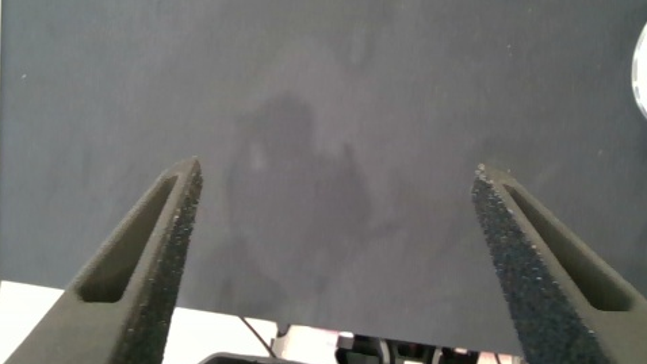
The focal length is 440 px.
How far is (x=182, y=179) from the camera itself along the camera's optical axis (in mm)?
112

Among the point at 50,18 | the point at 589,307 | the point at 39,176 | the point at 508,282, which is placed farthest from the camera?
the point at 39,176

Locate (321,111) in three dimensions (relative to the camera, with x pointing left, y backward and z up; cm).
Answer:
(0.2, -37.4, 6.0)

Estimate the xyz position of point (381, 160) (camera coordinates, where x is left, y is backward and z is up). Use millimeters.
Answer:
(-49, -386, 19)

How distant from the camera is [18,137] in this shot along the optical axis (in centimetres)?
35.7

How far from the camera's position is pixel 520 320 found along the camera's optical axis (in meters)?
0.10

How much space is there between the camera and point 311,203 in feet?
1.28

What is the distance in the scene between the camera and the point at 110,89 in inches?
14.02

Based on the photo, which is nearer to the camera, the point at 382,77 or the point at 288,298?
the point at 382,77

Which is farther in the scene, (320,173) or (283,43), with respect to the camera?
(320,173)

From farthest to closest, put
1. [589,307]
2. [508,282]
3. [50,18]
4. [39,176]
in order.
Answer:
[39,176] > [50,18] > [508,282] > [589,307]

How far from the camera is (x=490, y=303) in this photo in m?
0.42

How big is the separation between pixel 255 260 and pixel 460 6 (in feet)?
0.91

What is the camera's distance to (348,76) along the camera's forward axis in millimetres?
370

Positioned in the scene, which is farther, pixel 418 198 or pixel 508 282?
pixel 418 198

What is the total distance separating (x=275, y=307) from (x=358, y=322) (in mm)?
79

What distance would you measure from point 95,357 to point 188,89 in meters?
0.32

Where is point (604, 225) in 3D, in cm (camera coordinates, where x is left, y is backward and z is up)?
(-25.6, -41.2, -4.0)

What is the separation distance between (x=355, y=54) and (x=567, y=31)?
0.586 ft

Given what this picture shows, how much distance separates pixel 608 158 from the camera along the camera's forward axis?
40.0 cm

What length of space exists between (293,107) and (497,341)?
0.29m

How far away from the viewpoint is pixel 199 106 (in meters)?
0.36
